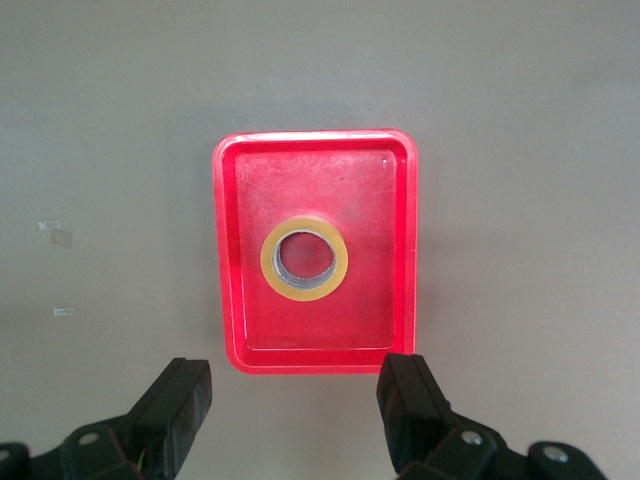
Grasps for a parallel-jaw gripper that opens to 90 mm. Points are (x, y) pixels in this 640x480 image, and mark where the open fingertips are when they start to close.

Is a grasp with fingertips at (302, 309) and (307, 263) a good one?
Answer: Yes

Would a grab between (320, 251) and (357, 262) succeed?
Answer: Yes

